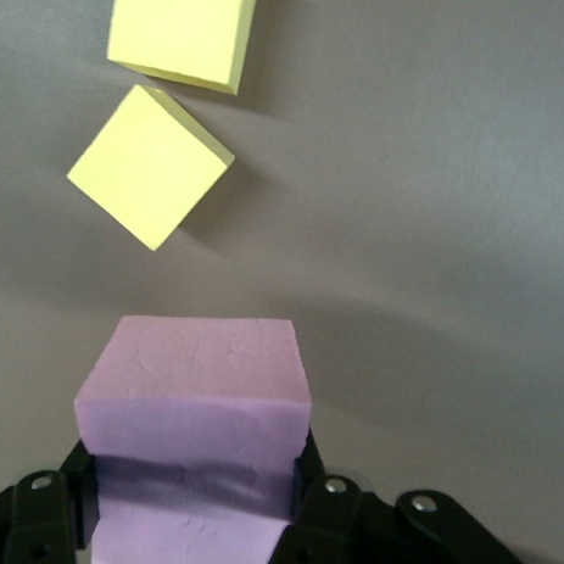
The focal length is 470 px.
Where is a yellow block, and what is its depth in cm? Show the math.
Pixel: (151, 162)
Edges: (105, 125), (196, 203)
Apparent size = sqrt((196 - 105)^2 + (203 - 125)^2) = 120 px
True size ≈ 5.8 cm
Distance from the camera = focal length * true size / apparent size = 470 * 5.8 / 120 = 22.7 cm
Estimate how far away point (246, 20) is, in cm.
24.2
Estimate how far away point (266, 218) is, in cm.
30.2
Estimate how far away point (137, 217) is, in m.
0.245
